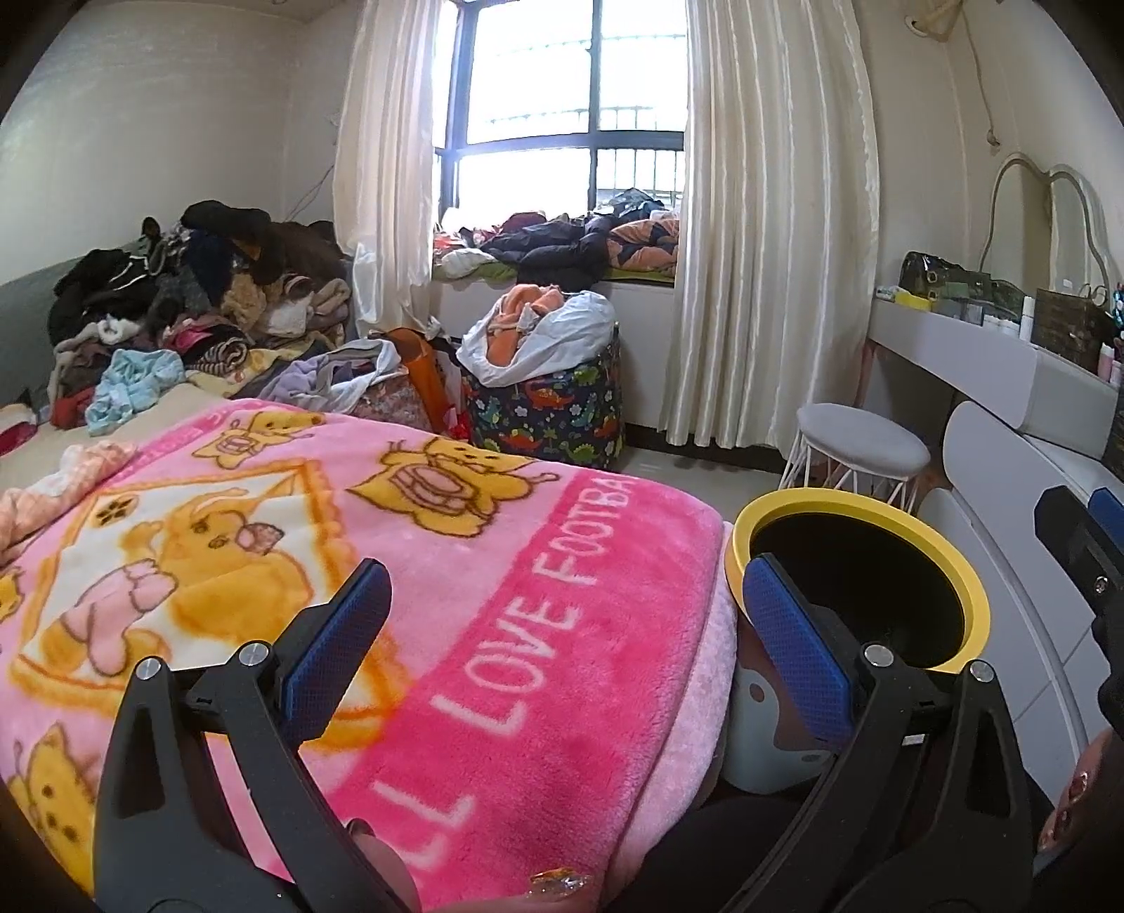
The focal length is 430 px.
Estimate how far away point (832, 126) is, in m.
0.856
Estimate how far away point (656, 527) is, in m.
0.390
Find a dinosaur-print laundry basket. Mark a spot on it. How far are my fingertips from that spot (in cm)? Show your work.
Where the fingertips would meet: at (560, 560), depth ~ 13.1 cm
Dinosaur-print laundry basket: at (563, 416), depth ~ 126.0 cm
Forward = object depth - fingertip depth = 126.0 - 13.1 = 112.9 cm
Right of the fingertips ~ 0.6 cm
Down from the fingertips ~ -12.3 cm
Distance = sqrt(forward**2 + right**2 + down**2) = sqrt(112.9**2 + 0.6**2 + (-12.3)**2) = 113.6 cm
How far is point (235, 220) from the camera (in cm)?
111.0
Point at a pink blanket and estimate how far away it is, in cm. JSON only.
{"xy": [497, 733], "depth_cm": 19.3}
